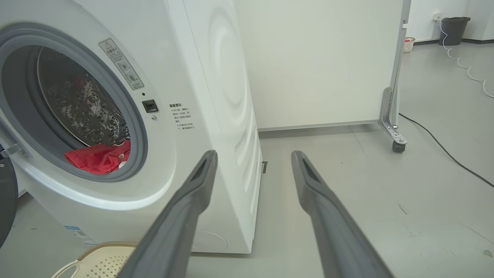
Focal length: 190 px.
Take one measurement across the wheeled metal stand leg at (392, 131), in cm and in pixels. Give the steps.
Physical span: about 23.4 cm
Edge pixels: (382, 96), (398, 151)
Apparent span = sqrt((398 - 382)^2 + (151 - 96)^2) = 57 px
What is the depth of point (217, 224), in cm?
42.2
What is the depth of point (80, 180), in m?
0.427
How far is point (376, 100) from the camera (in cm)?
78.2
